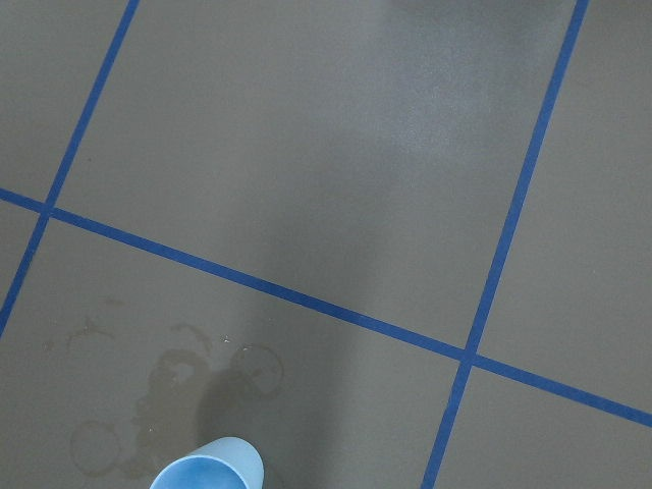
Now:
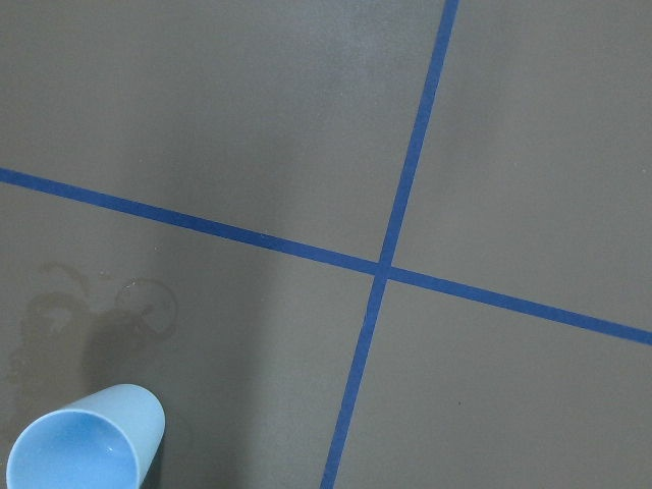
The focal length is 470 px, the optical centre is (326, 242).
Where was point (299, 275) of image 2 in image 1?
[391, 354]
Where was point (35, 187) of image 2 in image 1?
[177, 260]
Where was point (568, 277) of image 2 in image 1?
[644, 380]
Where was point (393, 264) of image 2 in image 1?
[478, 352]
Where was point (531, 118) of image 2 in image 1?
[609, 231]
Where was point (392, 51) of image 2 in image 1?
[485, 166]
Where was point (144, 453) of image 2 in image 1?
out of view
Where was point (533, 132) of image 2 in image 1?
[611, 244]
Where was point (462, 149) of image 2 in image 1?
[545, 254]
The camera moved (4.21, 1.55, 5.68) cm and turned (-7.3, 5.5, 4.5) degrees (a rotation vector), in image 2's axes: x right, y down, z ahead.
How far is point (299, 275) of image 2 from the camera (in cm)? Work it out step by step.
Match in image 1: (391, 354)
Lens distortion: small
With the camera's turn undone = (391, 354) rotated by (7.3, -5.5, -4.5) degrees = (351, 288)
Parallax in x = 351 - 299 = 52 px
Pixels from centre = 351 - 326 = 25 px
Depth = (focal length * move right - pixels from centre * move ahead) / parallax = (470 * 4.21 - 25 * 5.68) / 52 = (1978.7 - 142) / 52 = 1836.7 / 52 = 35.3 cm
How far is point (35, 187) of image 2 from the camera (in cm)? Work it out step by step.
Match in image 1: (177, 260)
Lens distortion: small
With the camera's turn undone = (177, 260) rotated by (7.3, -5.5, -4.5) degrees = (125, 214)
Parallax in x = 125 - 35 = 90 px
Pixels from centre = 125 - 326 = -201 px
Depth = (focal length * move right - pixels from centre * move ahead) / parallax = (470 * 4.21 - (-201) * 5.68) / 90 = (1978.7 - (-1141.68)) / 90 = 3120.38 / 90 = 34.7 cm
